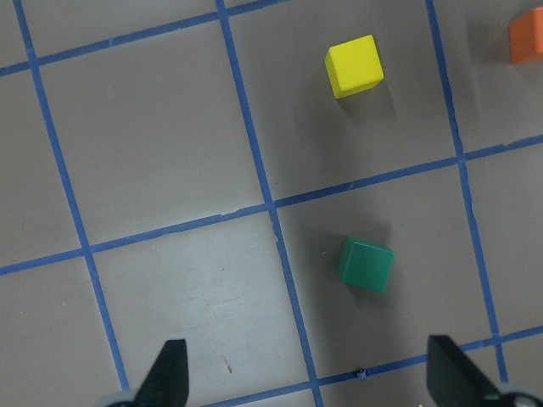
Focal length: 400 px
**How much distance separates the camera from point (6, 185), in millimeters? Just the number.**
490

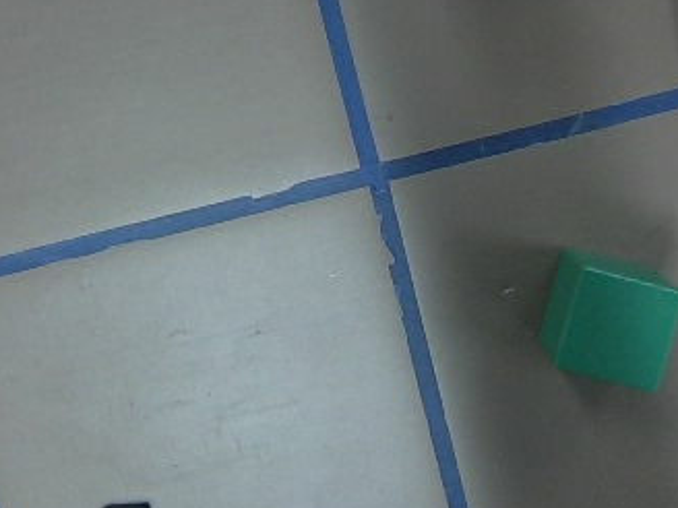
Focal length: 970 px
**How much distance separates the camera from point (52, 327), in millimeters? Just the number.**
508

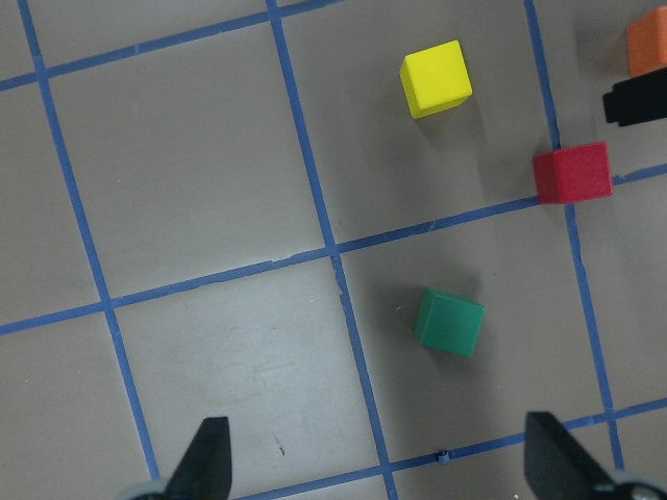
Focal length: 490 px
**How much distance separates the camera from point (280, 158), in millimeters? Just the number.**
481

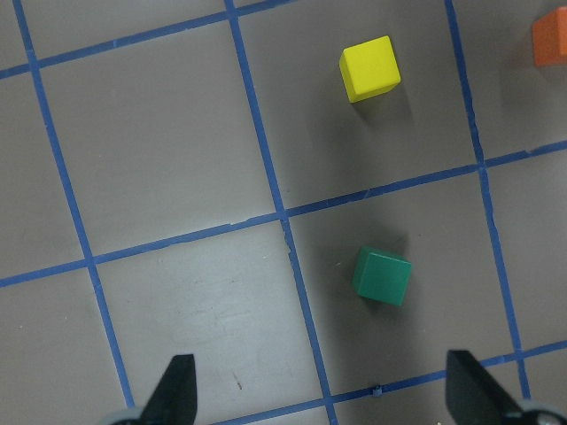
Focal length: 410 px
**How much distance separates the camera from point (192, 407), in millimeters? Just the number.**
129

